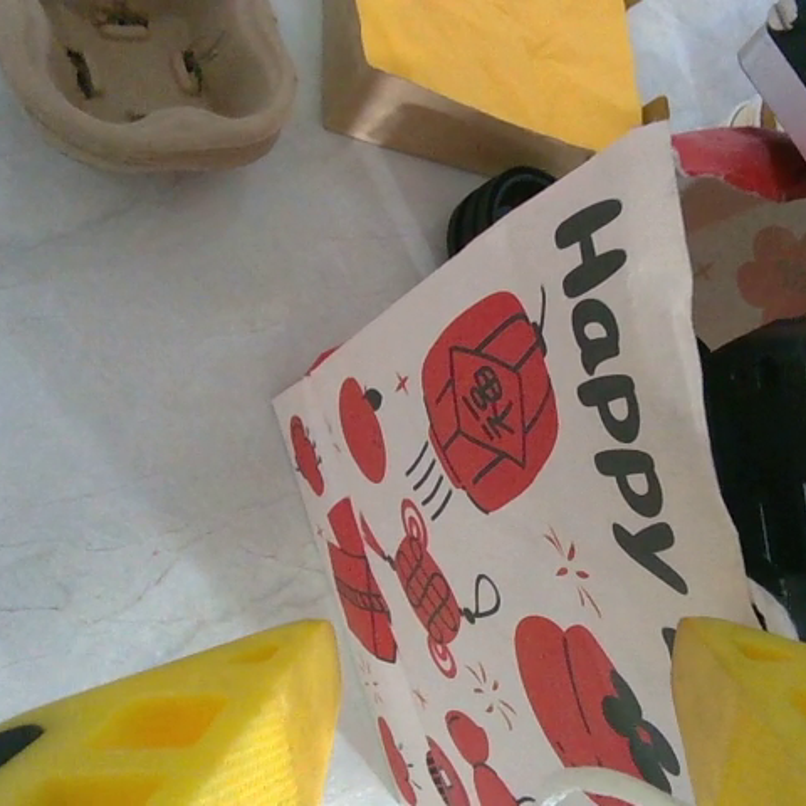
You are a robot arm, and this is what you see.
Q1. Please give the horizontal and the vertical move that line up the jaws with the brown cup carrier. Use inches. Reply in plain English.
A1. 6.2 inches to the left and 2.9 inches up, then it's aligned.

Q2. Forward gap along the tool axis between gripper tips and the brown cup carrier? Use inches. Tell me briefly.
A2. Around 10.1 inches forward.

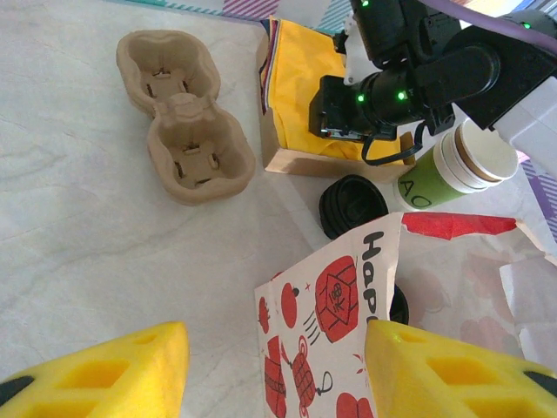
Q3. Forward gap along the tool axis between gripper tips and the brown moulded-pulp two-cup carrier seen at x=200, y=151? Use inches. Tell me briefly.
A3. Around 12.9 inches forward.

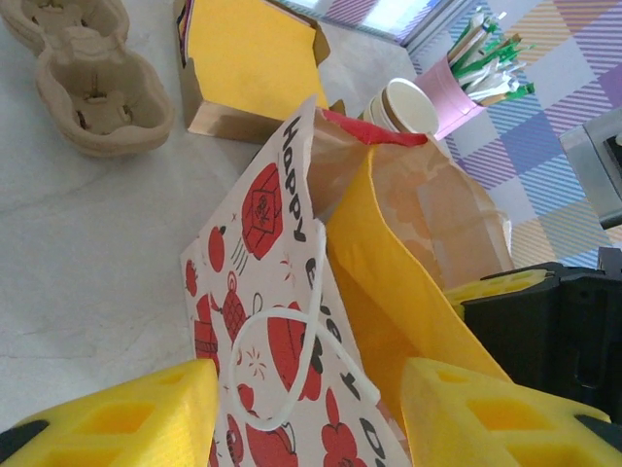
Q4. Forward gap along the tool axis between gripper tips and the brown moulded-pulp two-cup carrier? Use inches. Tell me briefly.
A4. Around 13.3 inches forward.

